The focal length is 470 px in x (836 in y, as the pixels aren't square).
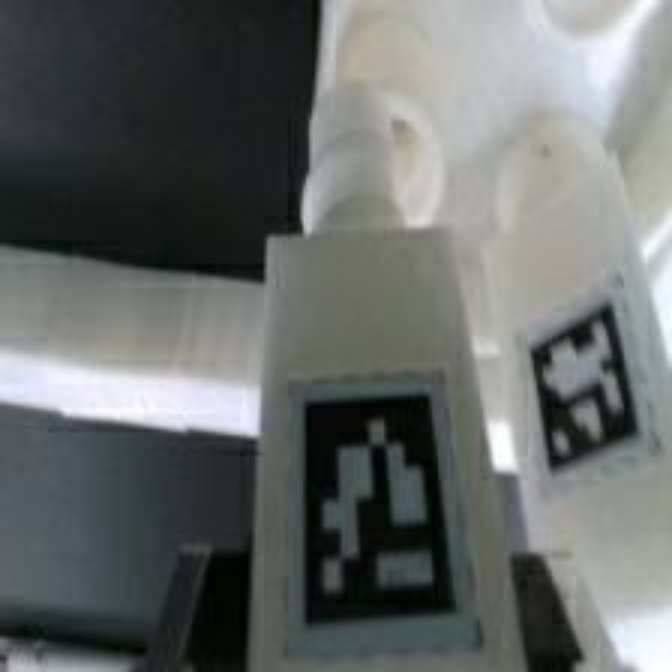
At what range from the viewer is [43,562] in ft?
1.09

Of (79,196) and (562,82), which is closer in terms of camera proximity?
(562,82)

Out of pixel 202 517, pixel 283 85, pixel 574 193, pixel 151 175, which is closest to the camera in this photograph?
pixel 574 193

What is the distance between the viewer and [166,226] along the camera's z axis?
0.601 feet

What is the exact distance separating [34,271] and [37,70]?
0.05 metres

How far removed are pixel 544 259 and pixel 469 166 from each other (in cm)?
3.6

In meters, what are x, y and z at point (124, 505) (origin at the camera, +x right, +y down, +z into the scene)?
(-0.131, 0.059, 0.287)

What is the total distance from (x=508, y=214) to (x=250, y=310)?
0.323 ft

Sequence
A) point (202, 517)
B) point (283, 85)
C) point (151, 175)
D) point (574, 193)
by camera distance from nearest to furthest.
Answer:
1. point (574, 193)
2. point (283, 85)
3. point (151, 175)
4. point (202, 517)

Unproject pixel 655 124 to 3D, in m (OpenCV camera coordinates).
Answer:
(0.086, -0.032, 0.130)

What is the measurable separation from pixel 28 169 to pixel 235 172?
77mm

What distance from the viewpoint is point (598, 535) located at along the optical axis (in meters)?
0.11

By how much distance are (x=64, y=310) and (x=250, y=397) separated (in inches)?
2.93

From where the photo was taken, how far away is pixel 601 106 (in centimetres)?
13.9

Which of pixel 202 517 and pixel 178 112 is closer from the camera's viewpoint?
pixel 178 112

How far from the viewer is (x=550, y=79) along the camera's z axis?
13.6 cm

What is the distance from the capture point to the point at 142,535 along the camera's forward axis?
30.5 centimetres

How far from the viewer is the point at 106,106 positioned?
0.526 ft

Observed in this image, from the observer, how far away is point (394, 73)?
0.12 meters

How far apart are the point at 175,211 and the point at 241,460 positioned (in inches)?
4.03

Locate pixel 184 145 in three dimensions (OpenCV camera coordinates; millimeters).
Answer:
(-55, -36, 166)

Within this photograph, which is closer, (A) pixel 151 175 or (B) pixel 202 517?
(A) pixel 151 175

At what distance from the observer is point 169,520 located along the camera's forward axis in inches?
11.60
